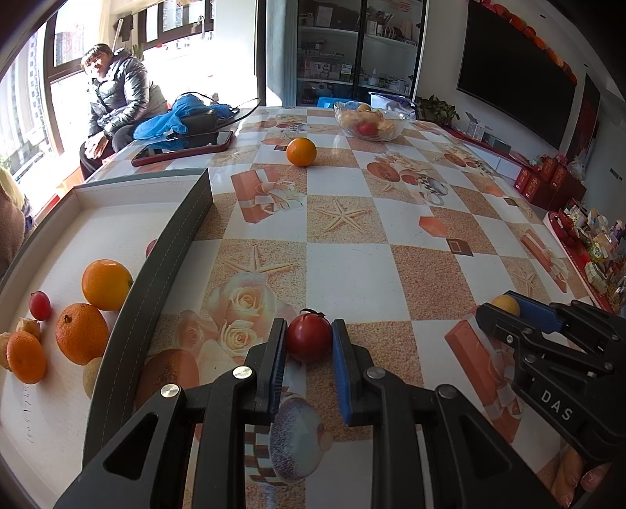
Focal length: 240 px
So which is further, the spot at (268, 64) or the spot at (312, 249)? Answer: The spot at (268, 64) sits farther back.
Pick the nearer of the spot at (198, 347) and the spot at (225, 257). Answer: Looks like the spot at (198, 347).
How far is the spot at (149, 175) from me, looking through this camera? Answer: The spot at (149, 175) sits about 183 mm away.
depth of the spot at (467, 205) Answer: Around 235 mm.
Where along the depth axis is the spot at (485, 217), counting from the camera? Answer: Close to 224 mm.
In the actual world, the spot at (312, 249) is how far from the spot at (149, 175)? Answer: Roughly 174 mm.
